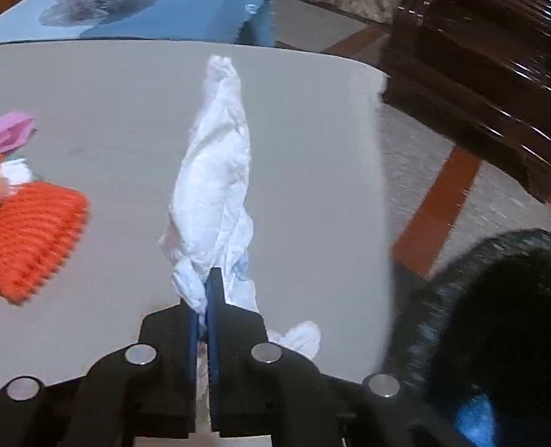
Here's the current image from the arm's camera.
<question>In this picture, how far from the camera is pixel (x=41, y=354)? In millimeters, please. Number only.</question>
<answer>228</answer>
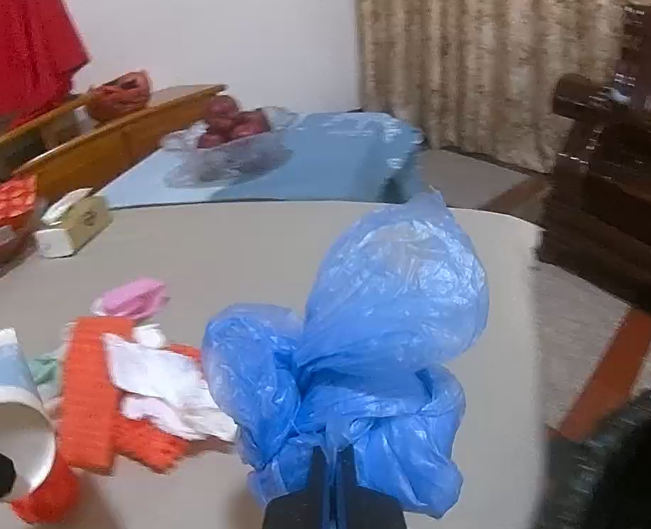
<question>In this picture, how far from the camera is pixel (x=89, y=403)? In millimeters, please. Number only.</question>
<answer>305</answer>
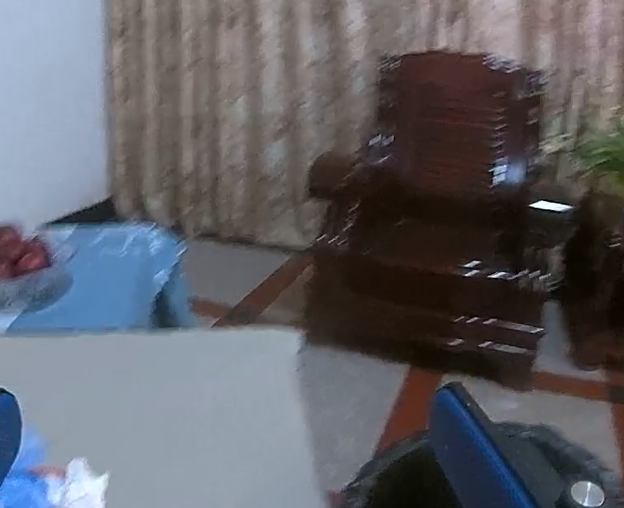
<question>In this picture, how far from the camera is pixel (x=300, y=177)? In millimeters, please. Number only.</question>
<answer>2486</answer>
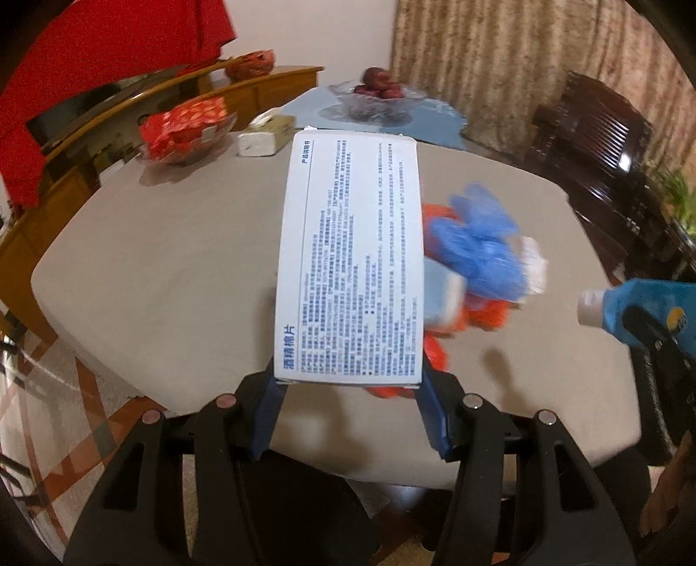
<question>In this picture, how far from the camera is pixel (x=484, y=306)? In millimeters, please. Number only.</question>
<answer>235</answer>
